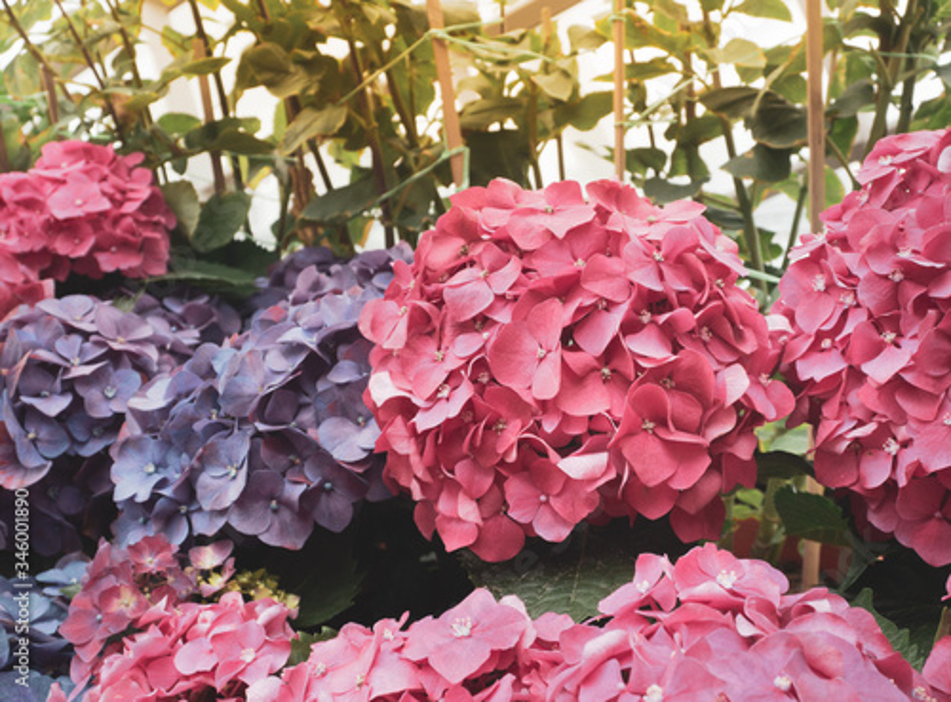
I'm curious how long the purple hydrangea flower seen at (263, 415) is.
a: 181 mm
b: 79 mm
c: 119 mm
a
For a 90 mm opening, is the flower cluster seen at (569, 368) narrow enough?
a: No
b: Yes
a
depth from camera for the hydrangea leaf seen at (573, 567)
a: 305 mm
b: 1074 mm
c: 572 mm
c
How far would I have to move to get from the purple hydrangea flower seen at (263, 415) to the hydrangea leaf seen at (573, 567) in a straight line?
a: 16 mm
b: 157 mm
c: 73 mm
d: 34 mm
b
